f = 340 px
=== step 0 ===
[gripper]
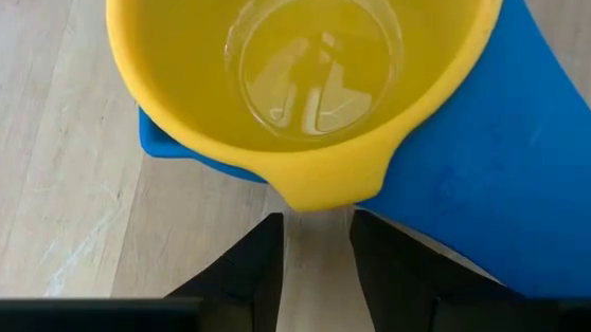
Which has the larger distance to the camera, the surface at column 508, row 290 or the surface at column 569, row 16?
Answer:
surface at column 569, row 16
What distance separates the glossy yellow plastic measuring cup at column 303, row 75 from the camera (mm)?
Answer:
101
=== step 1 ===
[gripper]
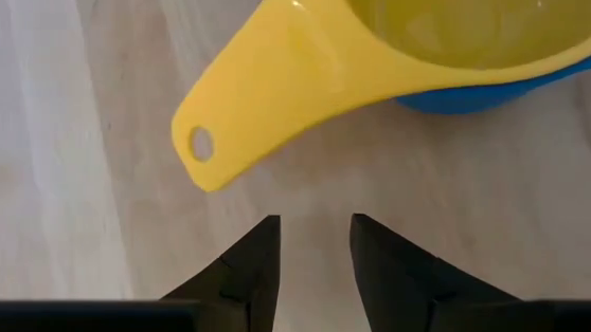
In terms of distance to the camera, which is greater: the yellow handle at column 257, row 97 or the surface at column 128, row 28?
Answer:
surface at column 128, row 28
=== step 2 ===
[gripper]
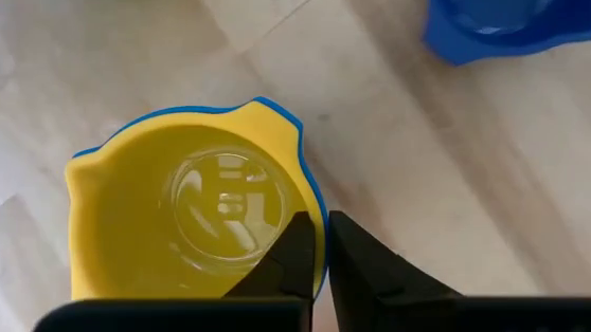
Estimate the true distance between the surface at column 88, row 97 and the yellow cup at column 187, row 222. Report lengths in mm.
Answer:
86
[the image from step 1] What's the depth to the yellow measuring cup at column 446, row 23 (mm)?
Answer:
123
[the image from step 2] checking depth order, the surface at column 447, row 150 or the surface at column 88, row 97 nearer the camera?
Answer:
surface at column 447, row 150
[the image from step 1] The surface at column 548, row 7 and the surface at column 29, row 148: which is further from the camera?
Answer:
surface at column 29, row 148
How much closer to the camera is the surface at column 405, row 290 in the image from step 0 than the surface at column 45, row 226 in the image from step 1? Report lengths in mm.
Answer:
100
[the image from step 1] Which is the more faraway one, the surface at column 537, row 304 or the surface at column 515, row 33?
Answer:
surface at column 515, row 33
